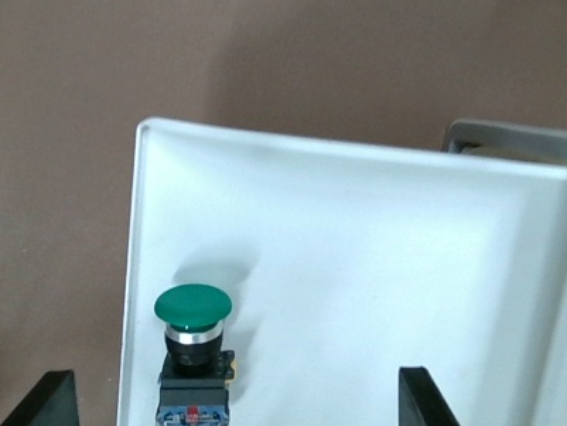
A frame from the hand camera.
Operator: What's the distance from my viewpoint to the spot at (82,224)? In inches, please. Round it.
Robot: around 14 in
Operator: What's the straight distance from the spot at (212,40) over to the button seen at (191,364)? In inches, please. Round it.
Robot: around 8 in
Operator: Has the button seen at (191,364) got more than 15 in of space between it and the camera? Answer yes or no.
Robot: no
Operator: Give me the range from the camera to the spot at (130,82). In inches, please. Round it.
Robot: around 14 in
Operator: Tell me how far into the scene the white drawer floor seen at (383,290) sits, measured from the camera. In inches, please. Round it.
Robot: around 12 in
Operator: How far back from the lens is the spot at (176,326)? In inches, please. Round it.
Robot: around 10 in
